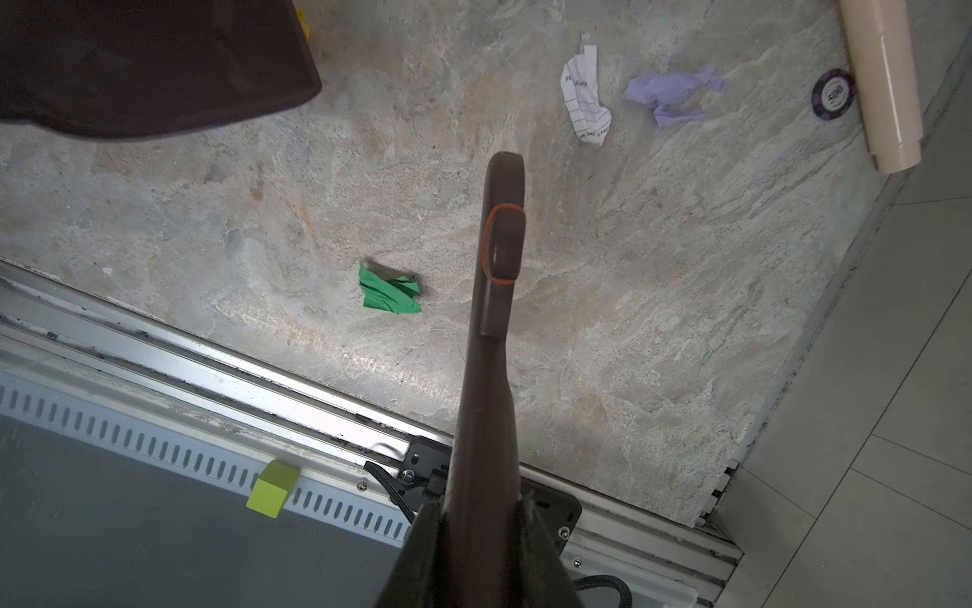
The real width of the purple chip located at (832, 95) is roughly 4.0 centimetres.
